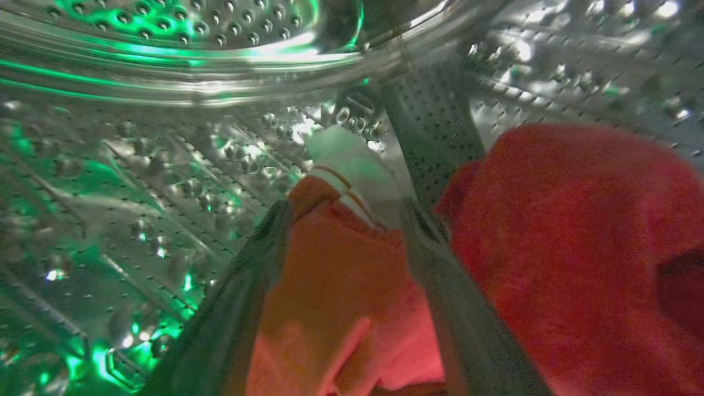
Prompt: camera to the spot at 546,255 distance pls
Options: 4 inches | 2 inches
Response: 4 inches

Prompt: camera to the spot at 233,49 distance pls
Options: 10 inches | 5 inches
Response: 10 inches

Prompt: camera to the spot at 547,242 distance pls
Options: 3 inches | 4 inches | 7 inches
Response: 4 inches

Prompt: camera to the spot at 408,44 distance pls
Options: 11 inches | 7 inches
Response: 11 inches

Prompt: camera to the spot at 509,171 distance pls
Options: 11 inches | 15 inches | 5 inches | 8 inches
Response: 5 inches

